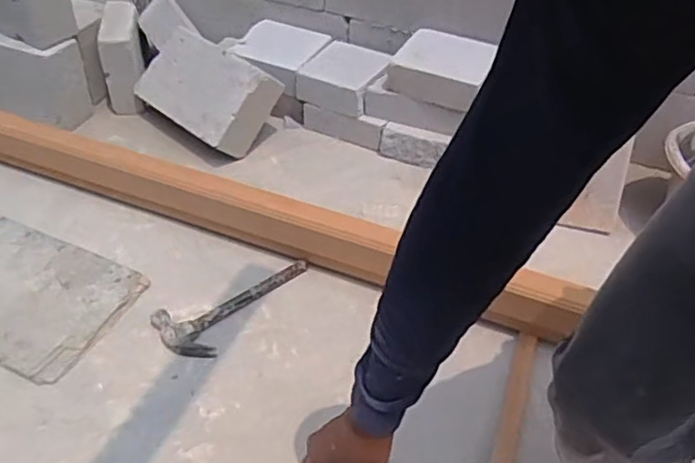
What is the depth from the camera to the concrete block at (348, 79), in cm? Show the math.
Edges: (296, 96), (390, 56)
Physical span across the view ≈ 24.2 cm
Span in pixels = √((390 − 296)² + (96 − 56)²) = 102 px
Focal length ≈ 620 px
Depth = focal length × physical span / span in pixels = 620 × 24.2 / 102 = 147.1 cm
